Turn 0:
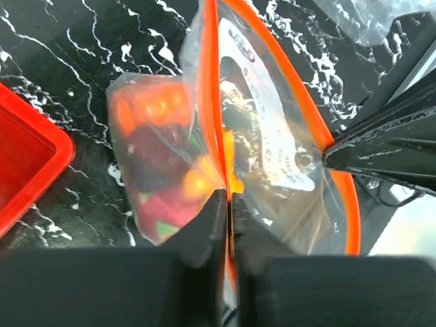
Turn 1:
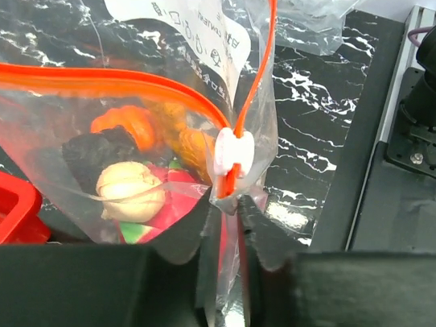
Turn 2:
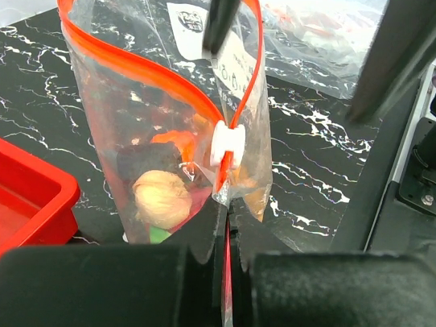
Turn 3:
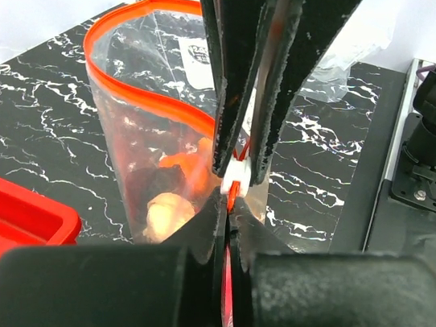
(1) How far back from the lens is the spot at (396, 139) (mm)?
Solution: 480
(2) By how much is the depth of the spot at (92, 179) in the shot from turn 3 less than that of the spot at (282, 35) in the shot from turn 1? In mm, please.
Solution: 84
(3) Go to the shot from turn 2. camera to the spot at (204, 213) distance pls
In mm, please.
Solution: 107
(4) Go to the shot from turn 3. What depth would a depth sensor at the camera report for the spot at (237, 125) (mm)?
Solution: 101
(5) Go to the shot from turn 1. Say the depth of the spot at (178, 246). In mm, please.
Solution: 80
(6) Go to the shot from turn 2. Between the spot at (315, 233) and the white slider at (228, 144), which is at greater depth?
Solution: spot at (315, 233)
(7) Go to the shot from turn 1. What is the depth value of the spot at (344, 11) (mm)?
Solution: 483
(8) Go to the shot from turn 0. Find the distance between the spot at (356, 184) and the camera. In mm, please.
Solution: 472
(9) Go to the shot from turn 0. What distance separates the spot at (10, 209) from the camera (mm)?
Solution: 269
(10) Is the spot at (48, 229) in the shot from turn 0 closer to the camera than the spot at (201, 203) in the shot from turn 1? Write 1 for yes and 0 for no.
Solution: 0
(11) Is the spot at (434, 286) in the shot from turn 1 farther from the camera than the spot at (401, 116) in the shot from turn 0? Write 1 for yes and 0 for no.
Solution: 0
